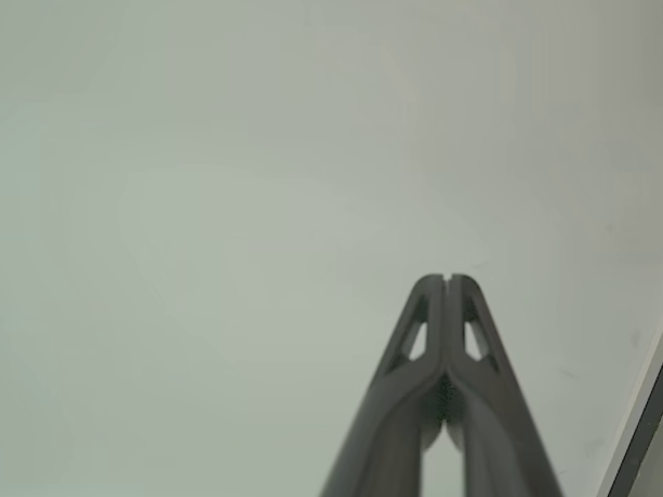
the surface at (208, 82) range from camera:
0.656 meters.
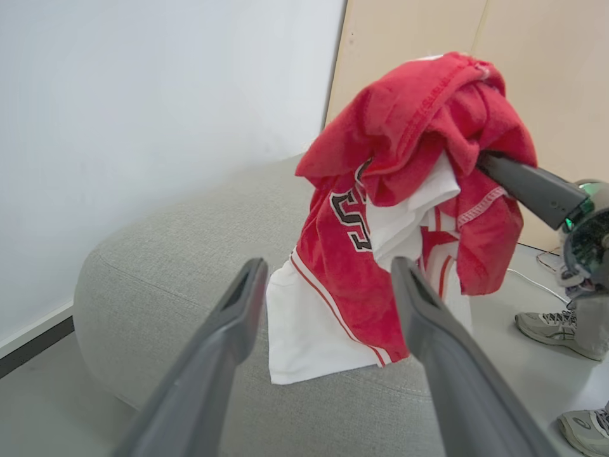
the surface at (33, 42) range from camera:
0.474 meters.
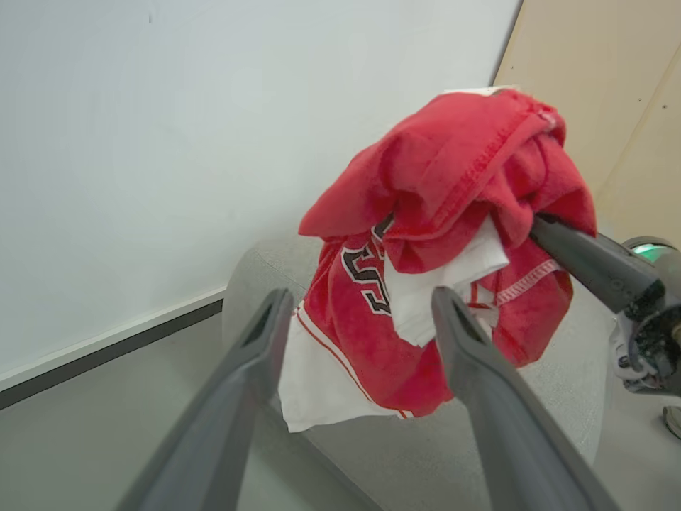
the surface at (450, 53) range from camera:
1.152 meters.
